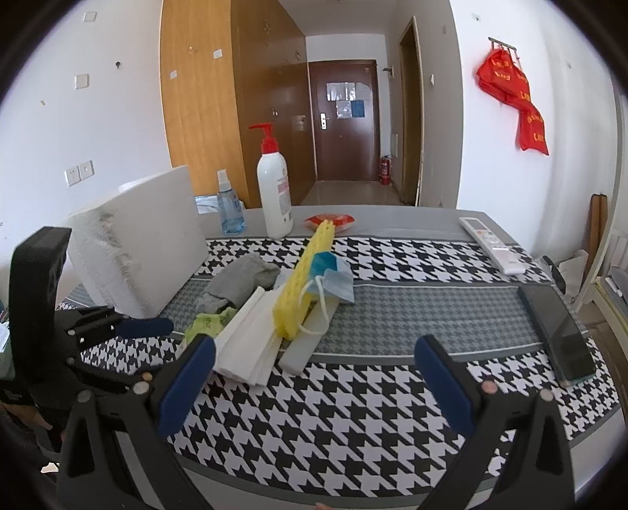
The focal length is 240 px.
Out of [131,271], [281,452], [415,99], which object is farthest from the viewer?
[415,99]

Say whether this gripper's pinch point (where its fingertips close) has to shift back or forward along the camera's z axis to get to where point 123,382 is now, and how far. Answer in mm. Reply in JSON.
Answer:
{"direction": "back", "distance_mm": 25}

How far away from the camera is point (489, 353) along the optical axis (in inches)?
7.16

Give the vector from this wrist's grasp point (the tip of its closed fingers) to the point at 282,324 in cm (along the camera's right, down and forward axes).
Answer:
(-2.9, 1.4, 7.6)

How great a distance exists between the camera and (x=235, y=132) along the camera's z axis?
1.250 meters

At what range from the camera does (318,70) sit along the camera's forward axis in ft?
9.142

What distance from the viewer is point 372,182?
360.8 centimetres

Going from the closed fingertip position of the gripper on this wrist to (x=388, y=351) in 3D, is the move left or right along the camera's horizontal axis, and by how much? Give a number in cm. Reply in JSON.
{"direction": "right", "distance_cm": 6.8}

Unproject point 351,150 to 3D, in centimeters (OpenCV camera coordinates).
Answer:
(58.9, -184.6, 348.3)

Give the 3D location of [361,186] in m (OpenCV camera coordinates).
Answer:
(0.704, -1.201, 3.431)

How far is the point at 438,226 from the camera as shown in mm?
426

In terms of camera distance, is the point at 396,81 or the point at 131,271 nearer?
the point at 131,271

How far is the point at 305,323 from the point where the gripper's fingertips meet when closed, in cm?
10.7

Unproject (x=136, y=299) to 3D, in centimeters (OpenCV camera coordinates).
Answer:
(-21.7, 3.9, 23.3)

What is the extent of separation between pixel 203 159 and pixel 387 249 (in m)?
1.492

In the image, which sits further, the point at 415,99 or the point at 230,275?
the point at 415,99

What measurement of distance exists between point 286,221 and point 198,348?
1.128 ft

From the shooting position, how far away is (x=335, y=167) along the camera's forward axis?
367.2 cm

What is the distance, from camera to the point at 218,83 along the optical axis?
1.062 m

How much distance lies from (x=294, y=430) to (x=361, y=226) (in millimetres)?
364

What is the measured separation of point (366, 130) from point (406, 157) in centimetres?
124.1

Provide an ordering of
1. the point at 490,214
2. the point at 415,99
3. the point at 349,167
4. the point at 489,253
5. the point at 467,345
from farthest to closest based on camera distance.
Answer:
the point at 349,167 → the point at 415,99 → the point at 490,214 → the point at 489,253 → the point at 467,345

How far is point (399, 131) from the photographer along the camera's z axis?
2.541m

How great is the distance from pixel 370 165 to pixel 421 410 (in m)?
3.925

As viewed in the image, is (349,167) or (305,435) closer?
(305,435)

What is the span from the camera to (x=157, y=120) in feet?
3.765
